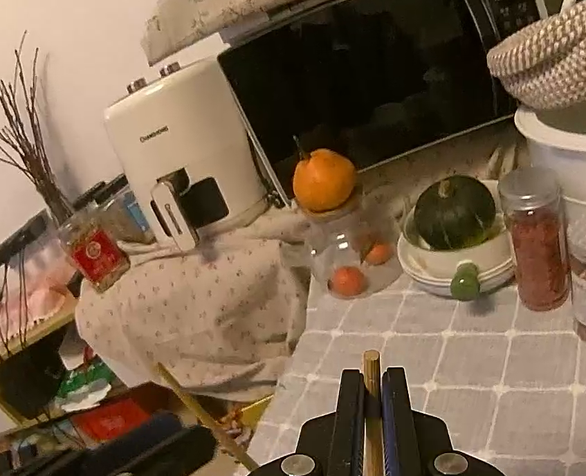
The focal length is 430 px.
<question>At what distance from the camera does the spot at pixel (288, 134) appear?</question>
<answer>It's about 578 mm away.</answer>
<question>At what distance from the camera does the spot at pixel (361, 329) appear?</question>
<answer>It's about 504 mm away.</answer>
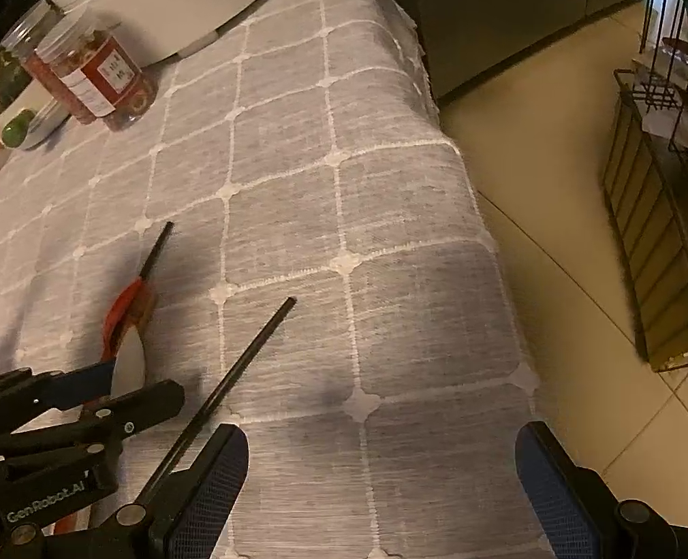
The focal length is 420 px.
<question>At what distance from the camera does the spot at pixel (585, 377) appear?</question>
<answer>It's about 423 mm away.</answer>
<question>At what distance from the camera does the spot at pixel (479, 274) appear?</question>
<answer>It's about 184 mm away.</answer>
